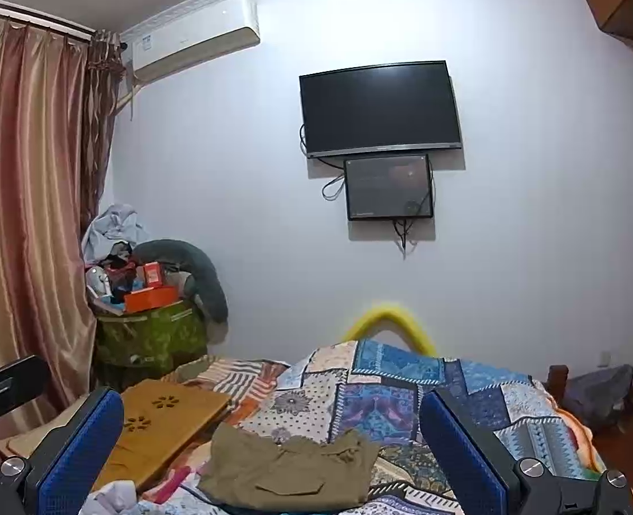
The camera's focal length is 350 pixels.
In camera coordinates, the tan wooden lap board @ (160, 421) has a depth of 0.78 meters.
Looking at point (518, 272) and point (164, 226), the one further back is point (164, 226).
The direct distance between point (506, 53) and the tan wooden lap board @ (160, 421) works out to 2.11 meters.
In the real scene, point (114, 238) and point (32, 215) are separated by 0.58 meters, point to point.
